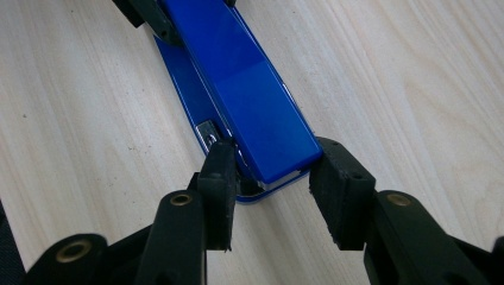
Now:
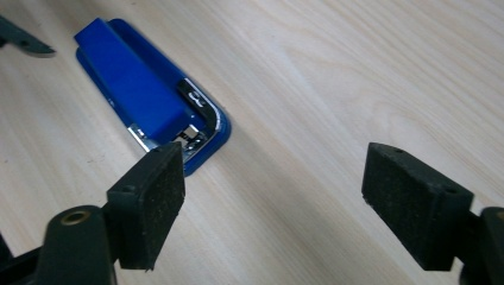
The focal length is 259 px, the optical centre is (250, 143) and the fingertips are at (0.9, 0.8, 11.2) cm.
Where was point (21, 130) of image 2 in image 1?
[52, 81]
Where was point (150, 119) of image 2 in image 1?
[268, 156]
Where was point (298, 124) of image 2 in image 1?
[396, 179]
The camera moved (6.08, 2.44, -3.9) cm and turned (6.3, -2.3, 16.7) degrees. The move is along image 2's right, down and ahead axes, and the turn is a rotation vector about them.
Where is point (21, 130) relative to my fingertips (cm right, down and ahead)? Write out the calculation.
In image 1: (52, 81)
Lens distortion: small
Without the rotation = (52, 81) rotated by (-6.3, 2.3, -16.7) degrees = (64, 167)
Shift in x = 64 − 21 = 43 px
Pixels from centre = 64 − 250 = -186 px
Depth = (focal length × move right − pixels from centre × move ahead) ÷ shift = (259 × 6.08 − (-186) × (-3.9)) ÷ 43 = (1574.72 − 725.4) ÷ 43 = 849.32 ÷ 43 = 19.8 cm
Right of the camera ≈ -17.7 cm
Down from the camera ≈ -1.0 cm
From the fingertips = (right, down, depth) − fingertips = (-17.7, -1.0, 19.8) − (0.9, 0.8, 11.2) = (-18.6, -1.8, 8.6) cm
If I closed now, would that point be between the fingertips? no
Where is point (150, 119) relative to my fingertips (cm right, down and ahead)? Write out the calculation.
In image 1: (268, 156)
Lens distortion: small
Without the rotation = (268, 156) rotated by (-6.3, 2.3, -16.7) degrees = (286, 177)
Shift in x = 286 − 150 = 136 px
Pixels from centre = 286 − 250 = 36 px
Depth = (focal length × move right − pixels from centre × move ahead) ÷ shift = (259 × 6.08 − 36 × (-3.9)) ÷ 136 = (1574.72 − (-140.4)) ÷ 136 = 1715.12 ÷ 136 = 12.6 cm
Right of the camera = (x − centre x) × depth ÷ focal length = (150 − 250) × 12.6 ÷ 259 = -4.9 cm
Down from the camera = (y − centre y) × depth ÷ focal length = (119 − 143) × 12.6 ÷ 259 = -1.2 cm
From the fingertips = (right, down, depth) − fingertips = (-4.9, -1.2, 12.6) − (0.9, 0.8, 11.2) = (-5.8, -2.0, 1.4) cm
If I closed now, would that point be between the fingertips? no
